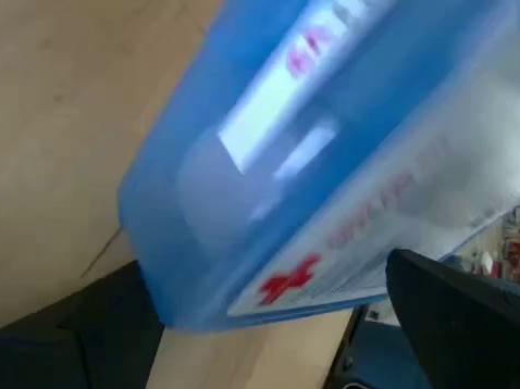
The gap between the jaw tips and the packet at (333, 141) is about 5.6 centimetres.
